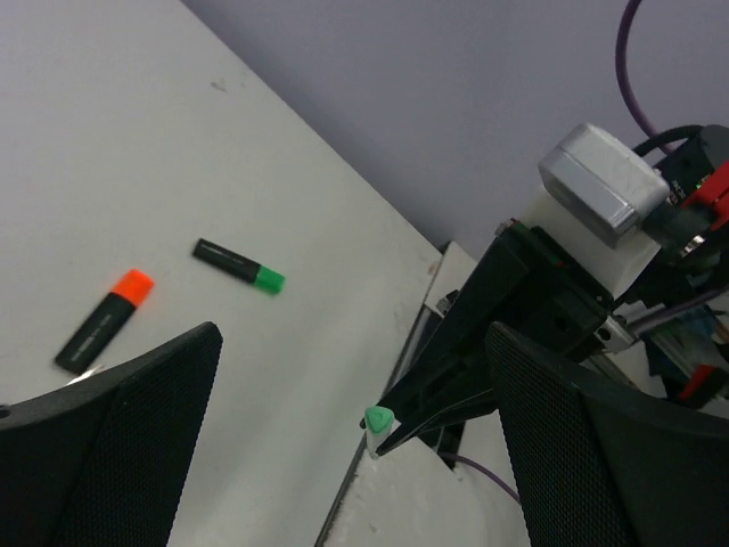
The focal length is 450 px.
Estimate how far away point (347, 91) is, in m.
0.73
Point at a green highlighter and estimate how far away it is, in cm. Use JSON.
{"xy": [238, 263], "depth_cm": 49.1}
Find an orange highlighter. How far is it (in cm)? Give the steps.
Position in the image: (104, 323)
Endpoints: (65, 370), (145, 274)
Size in the image = √((145 − 65)² + (370 − 274)²) = 125 px
True size ≈ 10.7 cm
Distance = focal length × true size ÷ size in the image = 450 × 10.7 ÷ 125 = 38.5 cm
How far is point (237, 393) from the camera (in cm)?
43.0
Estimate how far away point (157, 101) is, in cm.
56.2
